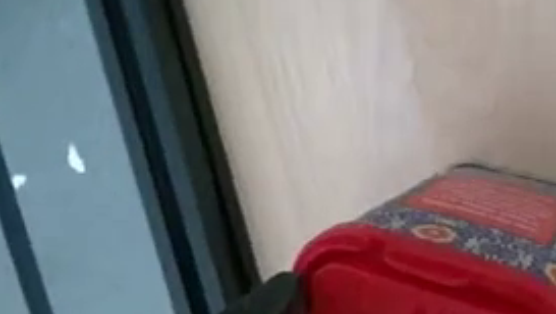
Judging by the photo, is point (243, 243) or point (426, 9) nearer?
point (426, 9)

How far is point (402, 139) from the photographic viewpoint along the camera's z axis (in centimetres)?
17.5

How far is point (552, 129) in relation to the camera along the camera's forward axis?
157 millimetres

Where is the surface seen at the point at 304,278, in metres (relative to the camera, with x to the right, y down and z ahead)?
(0.004, 0.019, 0.105)

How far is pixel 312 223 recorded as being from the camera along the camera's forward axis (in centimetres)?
19.2

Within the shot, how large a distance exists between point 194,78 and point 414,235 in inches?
4.63

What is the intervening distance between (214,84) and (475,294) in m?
0.126

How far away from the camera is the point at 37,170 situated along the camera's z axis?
1393mm

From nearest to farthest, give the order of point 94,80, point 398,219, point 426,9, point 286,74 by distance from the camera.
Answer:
point 398,219
point 426,9
point 286,74
point 94,80

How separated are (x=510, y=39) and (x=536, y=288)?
0.087 m

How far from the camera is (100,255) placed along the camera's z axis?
136.1cm

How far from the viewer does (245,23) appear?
7.55 inches

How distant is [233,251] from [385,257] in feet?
0.369

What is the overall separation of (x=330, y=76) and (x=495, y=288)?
0.103 meters

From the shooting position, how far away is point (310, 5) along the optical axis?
181mm

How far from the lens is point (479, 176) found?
14.4 centimetres

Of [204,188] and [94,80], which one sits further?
[94,80]

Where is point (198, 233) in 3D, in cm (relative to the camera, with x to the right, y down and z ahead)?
(-2.3, 2.3, 20.0)

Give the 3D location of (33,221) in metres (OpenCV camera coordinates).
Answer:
(-0.489, 0.132, 1.421)

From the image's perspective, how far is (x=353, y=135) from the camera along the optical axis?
0.182m

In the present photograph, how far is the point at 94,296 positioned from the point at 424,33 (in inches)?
52.19

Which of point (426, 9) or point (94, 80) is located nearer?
point (426, 9)

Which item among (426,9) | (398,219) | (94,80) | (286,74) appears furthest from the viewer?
(94,80)
